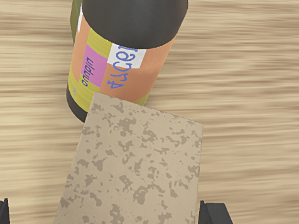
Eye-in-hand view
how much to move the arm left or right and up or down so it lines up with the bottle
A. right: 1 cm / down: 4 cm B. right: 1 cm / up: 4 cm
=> B.
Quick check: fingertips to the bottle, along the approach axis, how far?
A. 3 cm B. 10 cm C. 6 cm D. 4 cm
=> B.
